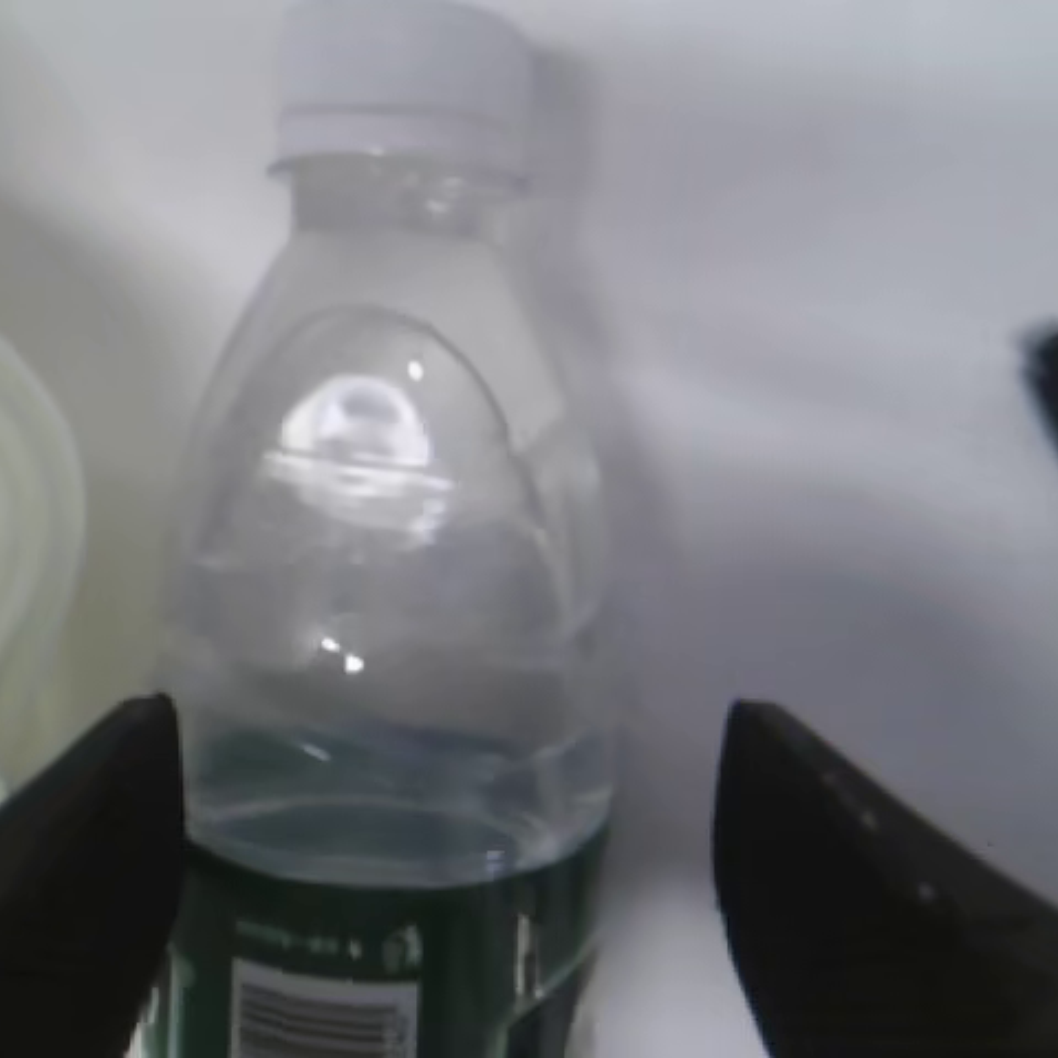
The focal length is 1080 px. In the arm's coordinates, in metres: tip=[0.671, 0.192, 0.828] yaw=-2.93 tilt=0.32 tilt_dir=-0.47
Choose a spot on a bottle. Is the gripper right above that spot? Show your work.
Bottle: at (386, 585)
Going straight down, the gripper lands at: (508, 695)
Error right in the image ≈ -0.017 m
Error up in the image ≈ 0.016 m
Image right, in the arm's axes = (cos(yaw), sin(yaw)) = (cos(-2.93), sin(-2.93)) = (-0.978, -0.210)
Image up, in the arm's axes = (-sin(yaw), cos(yaw)) = (0.210, -0.978)
Move = error right × image right + error up × image up = -0.017 × (-0.978, -0.210) + 0.016 × (0.210, -0.978) = (0.020, -0.012) m
New position = tip + move = (0.671, 0.192) + (0.020, -0.012) = (0.691, 0.180) m
Length of the move = √(0.020² + (-0.012)²) = 0.023 m
Lined up (within 0.02 m)? 0.023 ≥ 0.02, so no
